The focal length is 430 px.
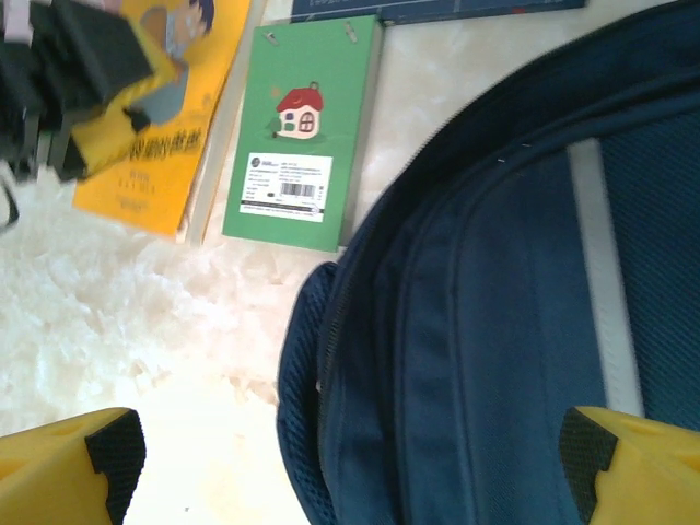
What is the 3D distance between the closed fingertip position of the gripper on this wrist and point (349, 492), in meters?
0.095

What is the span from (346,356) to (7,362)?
0.403 m

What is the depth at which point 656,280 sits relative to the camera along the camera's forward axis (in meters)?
0.147

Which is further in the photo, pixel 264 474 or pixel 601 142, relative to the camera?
pixel 264 474

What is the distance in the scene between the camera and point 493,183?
0.587ft

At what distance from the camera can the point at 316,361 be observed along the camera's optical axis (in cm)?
21.3

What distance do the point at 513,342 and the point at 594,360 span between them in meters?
0.029

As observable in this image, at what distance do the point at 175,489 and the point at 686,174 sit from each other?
35.3 centimetres

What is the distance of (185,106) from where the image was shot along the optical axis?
12.84 inches

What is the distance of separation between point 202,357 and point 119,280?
0.109 meters

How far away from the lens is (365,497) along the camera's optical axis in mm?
174

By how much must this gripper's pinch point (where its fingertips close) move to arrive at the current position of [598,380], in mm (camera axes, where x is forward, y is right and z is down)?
(65, 91, 6)

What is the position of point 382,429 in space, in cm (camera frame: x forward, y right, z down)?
(18.5, 1.4, 7.0)

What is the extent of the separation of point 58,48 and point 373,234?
0.196m

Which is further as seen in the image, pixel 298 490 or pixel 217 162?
pixel 217 162

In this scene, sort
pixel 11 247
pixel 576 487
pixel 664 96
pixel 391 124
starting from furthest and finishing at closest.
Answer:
pixel 11 247
pixel 391 124
pixel 664 96
pixel 576 487

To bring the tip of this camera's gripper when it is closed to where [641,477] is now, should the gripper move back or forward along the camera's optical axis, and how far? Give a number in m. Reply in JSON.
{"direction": "back", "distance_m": 0.025}

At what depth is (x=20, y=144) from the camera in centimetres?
23.8

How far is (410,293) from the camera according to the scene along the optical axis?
20.0cm

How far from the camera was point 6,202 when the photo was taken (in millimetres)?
429

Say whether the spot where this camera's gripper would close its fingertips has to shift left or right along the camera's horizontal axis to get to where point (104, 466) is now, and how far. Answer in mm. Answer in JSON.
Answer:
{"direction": "left", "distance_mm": 48}

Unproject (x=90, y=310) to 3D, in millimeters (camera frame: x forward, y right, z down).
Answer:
(367, -223, 37)

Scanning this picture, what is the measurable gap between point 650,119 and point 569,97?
41mm

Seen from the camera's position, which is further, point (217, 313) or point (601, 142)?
point (217, 313)

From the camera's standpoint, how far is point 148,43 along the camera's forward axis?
262 mm

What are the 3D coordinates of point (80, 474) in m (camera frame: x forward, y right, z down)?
(0.074, -0.047, 0.036)

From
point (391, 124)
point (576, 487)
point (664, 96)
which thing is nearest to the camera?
point (576, 487)
